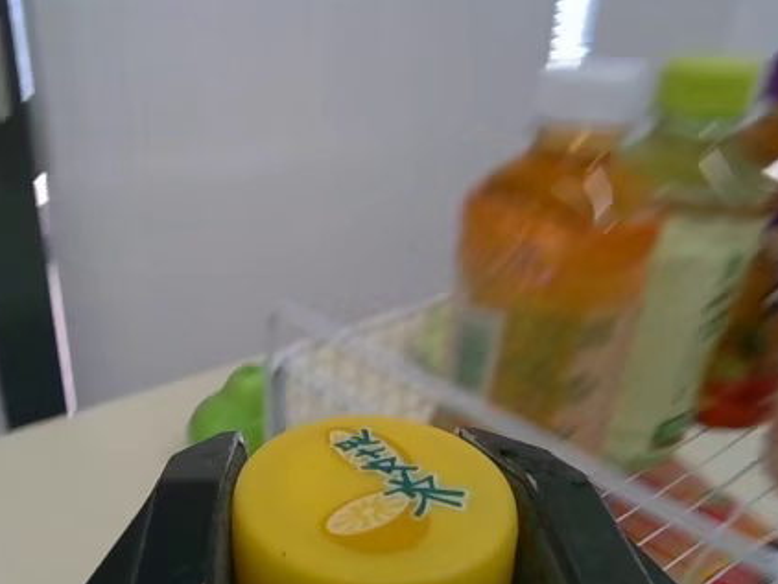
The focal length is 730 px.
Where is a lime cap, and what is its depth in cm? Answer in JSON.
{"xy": [697, 85], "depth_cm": 24.0}
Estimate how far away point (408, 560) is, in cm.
6.9
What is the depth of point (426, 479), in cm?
8.0
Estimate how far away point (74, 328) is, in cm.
74.4
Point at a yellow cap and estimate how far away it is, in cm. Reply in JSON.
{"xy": [373, 524], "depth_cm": 7.4}
